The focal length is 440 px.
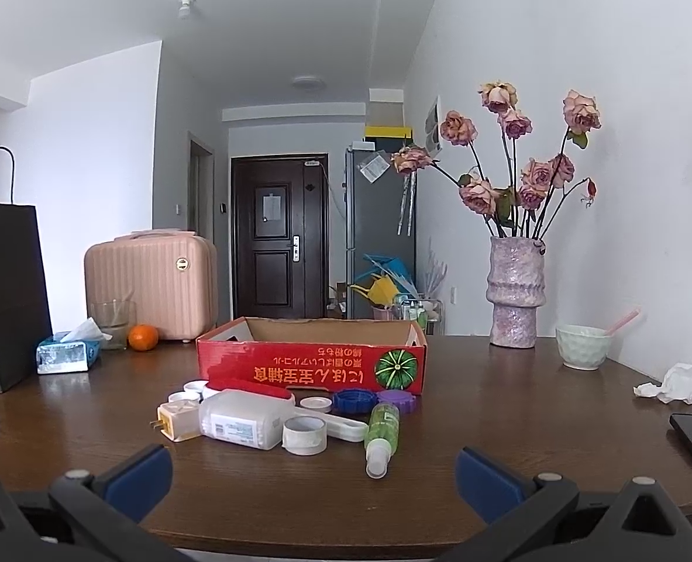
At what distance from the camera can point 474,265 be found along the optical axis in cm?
193.3

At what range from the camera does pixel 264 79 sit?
394.2 cm

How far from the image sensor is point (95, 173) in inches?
113.85

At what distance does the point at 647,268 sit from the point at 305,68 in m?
3.730

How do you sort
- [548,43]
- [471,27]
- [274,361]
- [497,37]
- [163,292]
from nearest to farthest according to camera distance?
1. [274,361]
2. [163,292]
3. [548,43]
4. [497,37]
5. [471,27]

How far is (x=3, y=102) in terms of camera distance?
2632 mm

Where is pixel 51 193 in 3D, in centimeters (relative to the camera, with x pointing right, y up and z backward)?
(-232.8, 79.7, -288.4)

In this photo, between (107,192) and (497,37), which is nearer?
(497,37)

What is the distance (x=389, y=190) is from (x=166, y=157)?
5.896 feet

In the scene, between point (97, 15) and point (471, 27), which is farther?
point (97, 15)

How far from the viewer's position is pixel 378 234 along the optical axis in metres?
3.475

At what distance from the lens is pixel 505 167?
1.506m

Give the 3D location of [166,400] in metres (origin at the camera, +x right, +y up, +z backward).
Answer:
(-0.242, -0.156, -0.534)

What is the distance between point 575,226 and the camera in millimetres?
987

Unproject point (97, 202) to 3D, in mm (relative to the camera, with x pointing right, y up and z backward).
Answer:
(-1866, 666, -2904)

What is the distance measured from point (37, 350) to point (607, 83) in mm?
1264

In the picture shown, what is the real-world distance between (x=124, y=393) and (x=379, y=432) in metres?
0.387

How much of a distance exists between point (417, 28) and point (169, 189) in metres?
2.277

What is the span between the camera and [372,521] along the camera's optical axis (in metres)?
0.282

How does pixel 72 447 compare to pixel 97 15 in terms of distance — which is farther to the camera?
pixel 97 15

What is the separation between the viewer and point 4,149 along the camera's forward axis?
8.729 ft

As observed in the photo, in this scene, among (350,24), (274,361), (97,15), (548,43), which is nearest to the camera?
(274,361)

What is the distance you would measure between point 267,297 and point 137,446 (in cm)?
484.2
